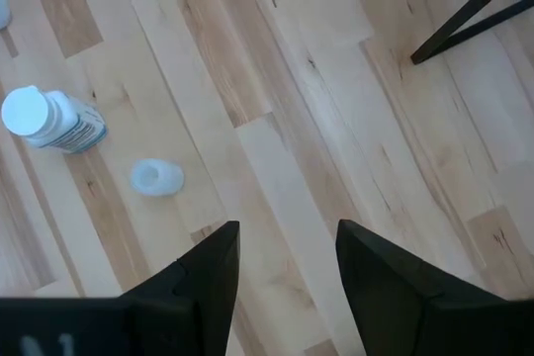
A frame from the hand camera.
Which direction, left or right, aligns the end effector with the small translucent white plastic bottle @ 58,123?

left

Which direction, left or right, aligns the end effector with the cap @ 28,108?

left

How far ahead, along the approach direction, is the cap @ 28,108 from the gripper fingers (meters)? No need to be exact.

0.17

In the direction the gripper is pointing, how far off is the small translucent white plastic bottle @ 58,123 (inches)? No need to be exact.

7

